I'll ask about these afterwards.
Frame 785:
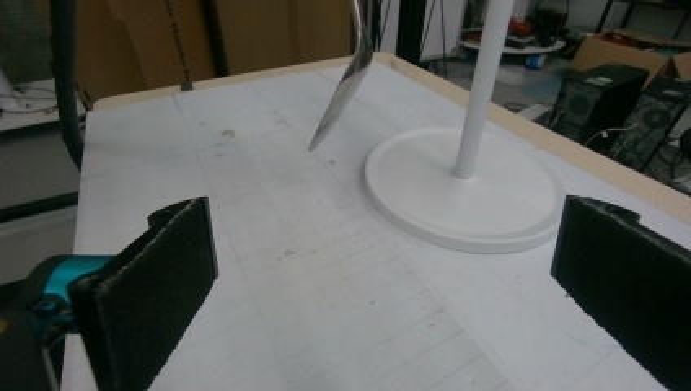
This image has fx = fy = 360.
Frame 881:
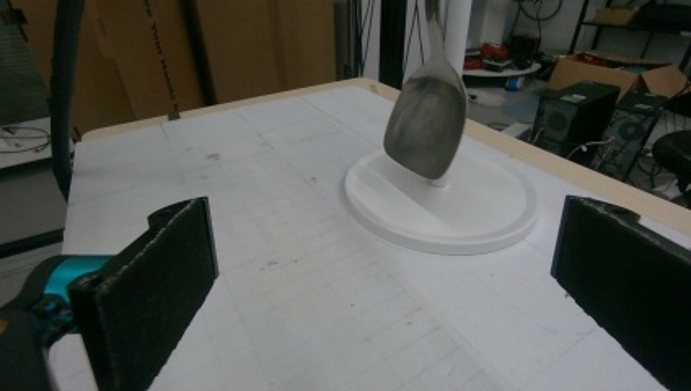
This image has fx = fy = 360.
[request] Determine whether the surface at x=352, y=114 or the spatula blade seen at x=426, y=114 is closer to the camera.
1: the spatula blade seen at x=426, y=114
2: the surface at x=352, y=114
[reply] 1
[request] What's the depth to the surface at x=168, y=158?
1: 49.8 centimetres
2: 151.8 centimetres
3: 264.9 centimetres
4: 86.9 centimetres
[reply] 1
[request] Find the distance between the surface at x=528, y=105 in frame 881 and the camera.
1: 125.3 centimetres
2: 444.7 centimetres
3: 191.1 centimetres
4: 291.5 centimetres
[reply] 4
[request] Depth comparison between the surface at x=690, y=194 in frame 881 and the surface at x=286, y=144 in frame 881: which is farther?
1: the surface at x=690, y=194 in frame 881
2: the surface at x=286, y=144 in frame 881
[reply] 1
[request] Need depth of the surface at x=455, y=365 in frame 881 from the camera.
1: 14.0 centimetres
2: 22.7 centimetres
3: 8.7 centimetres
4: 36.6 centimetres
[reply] 2
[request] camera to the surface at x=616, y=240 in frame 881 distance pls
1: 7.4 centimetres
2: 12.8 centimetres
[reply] 1
